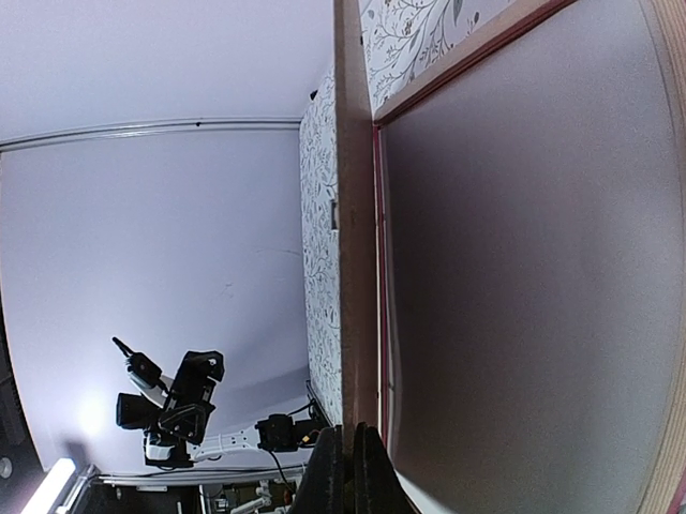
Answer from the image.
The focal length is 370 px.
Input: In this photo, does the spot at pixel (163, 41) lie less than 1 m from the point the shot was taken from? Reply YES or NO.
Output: YES
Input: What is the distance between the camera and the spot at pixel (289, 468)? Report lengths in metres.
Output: The depth is 0.966 m.
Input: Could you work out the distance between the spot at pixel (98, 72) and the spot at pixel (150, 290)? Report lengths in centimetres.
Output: Close to 56.8 cm.
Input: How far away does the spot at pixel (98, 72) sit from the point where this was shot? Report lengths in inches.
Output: 21.0 in or so.
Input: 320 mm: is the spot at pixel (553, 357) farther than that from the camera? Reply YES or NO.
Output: NO
